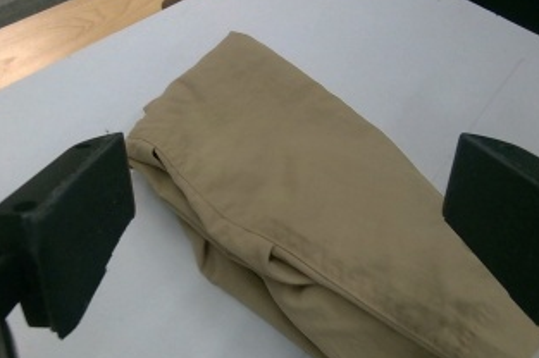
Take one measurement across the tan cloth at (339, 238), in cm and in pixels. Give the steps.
Real size ≈ 13.0 cm
Edge pixels: (272, 324), (404, 156)
Apparent size = sqrt((404 - 272)^2 + (324 - 156)^2) = 214 px
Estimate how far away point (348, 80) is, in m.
0.345
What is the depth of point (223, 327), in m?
0.217
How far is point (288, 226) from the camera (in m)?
0.188
